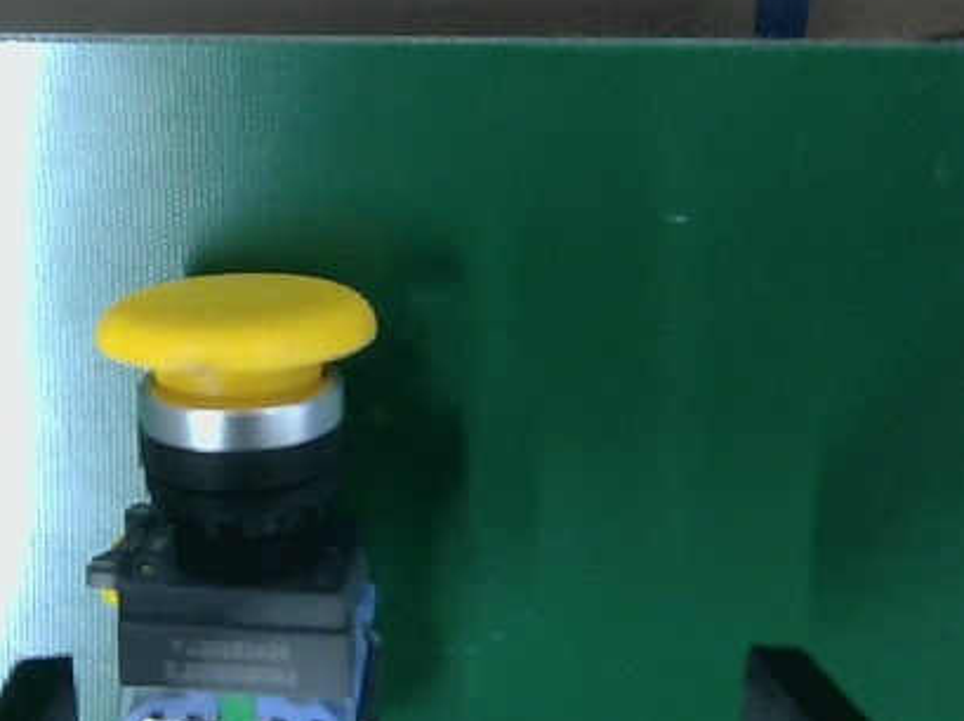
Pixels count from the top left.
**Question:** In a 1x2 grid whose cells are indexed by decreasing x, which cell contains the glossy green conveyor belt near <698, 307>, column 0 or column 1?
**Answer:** column 0

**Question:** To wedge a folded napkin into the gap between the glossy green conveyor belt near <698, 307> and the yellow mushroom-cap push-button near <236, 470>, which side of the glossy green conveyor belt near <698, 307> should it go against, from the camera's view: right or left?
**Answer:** left

